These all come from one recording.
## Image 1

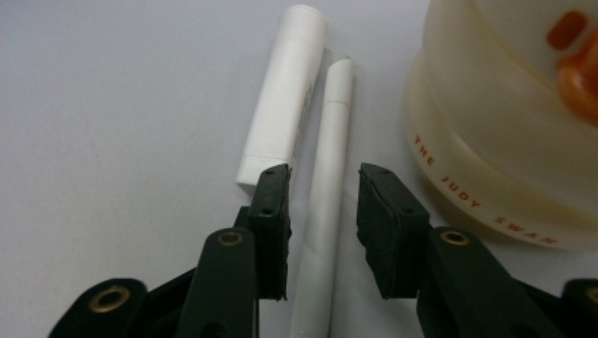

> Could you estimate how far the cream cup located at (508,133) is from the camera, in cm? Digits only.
7.1
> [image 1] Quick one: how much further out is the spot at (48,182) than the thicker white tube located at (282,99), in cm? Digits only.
2.1
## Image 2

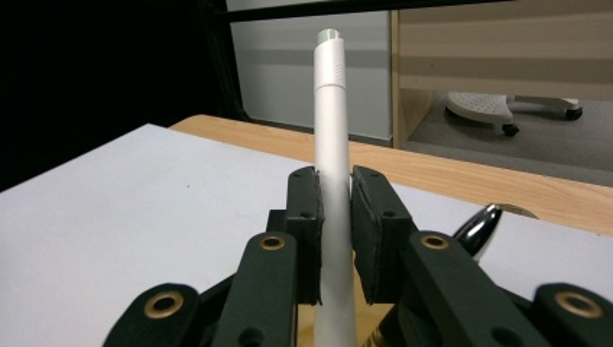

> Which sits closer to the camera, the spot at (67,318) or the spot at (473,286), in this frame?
spot at (473,286)
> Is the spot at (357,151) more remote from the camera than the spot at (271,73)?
No.
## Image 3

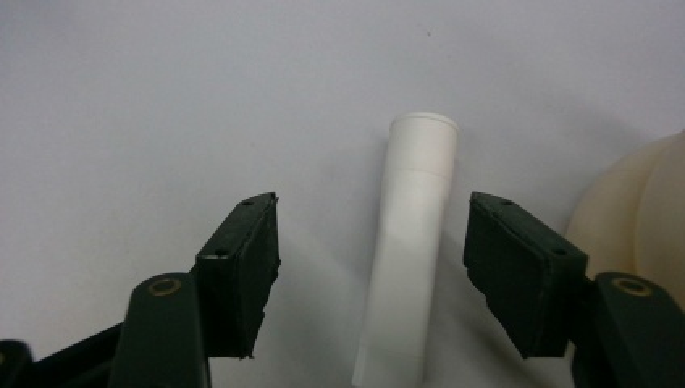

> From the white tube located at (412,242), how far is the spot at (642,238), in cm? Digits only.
5.6
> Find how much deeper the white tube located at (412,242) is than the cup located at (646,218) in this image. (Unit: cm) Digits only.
2.6
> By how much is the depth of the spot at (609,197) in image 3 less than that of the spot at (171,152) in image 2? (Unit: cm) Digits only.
34.3
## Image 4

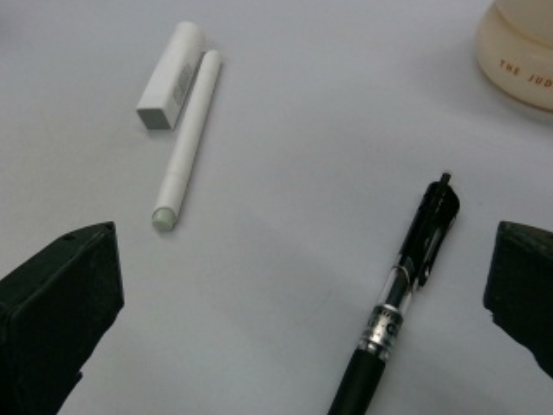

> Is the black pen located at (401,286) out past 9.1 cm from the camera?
Yes.
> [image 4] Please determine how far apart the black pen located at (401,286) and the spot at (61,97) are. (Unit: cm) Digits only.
27.1
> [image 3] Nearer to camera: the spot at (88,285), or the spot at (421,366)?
spot at (421,366)
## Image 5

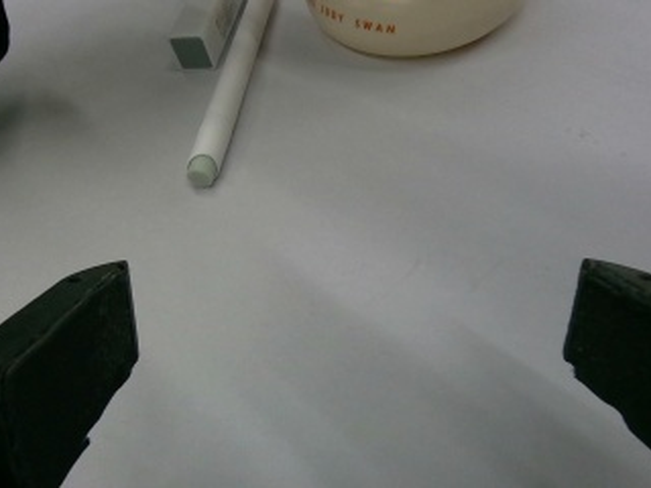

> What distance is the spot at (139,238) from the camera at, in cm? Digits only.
16.4
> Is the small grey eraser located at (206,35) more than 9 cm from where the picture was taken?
Yes.
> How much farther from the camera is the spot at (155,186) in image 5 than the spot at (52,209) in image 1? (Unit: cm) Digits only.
3.7
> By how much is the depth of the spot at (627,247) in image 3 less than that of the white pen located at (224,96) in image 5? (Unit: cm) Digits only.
9.7
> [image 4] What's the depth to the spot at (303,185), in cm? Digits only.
19.6
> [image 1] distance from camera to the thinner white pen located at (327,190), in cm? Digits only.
11.9
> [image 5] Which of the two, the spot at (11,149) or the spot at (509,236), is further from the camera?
spot at (11,149)
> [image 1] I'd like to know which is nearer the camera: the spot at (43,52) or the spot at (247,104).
spot at (247,104)
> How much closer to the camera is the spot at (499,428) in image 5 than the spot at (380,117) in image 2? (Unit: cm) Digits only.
137.8
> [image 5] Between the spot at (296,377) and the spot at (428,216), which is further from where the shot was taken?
spot at (428,216)
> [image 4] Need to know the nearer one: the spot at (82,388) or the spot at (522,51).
spot at (82,388)
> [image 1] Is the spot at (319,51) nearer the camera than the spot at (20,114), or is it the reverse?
spot at (319,51)
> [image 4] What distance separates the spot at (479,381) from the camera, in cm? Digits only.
13.3
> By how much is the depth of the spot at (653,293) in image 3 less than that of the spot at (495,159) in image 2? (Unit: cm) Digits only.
130.0
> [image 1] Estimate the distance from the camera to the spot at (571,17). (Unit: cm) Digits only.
4.6
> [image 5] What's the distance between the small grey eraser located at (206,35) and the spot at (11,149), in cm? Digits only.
10.8
